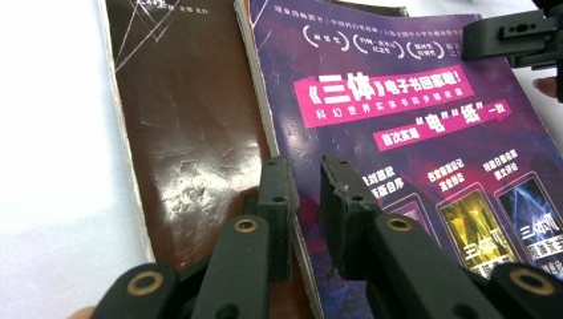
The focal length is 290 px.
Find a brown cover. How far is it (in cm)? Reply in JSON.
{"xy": [185, 145], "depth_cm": 10.8}
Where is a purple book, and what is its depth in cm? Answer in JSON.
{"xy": [425, 133], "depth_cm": 15.3}
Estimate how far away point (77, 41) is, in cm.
11.4
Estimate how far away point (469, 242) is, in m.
0.126
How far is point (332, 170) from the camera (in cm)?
8.9
